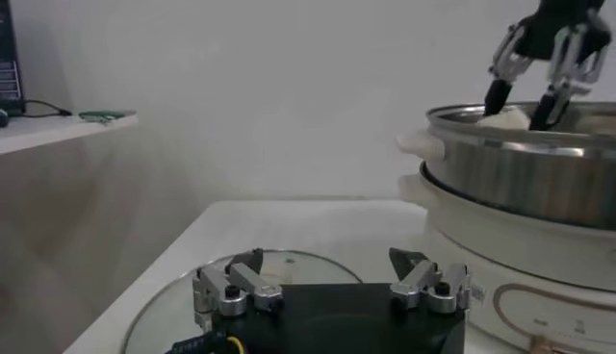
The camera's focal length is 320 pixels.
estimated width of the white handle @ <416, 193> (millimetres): 28
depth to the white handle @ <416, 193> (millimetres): 368
